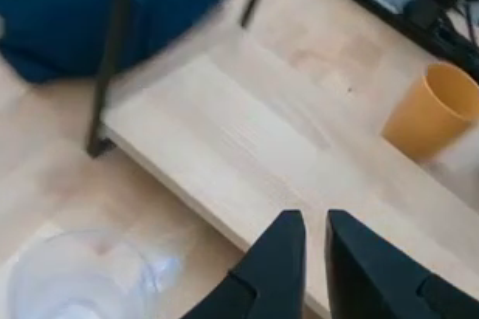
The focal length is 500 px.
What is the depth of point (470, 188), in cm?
57.8
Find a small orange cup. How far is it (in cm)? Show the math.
Position in the image: (437, 110)
Endpoints: (407, 91), (461, 135)
Size in pixels = √((461 - 407)² + (135 - 91)²) = 70 px
Actual size ≈ 6.7 cm
Depth = focal length · actual size / size in pixels = 500 · 6.7 / 70 = 47.9 cm
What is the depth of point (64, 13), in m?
0.40
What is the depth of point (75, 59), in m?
0.42
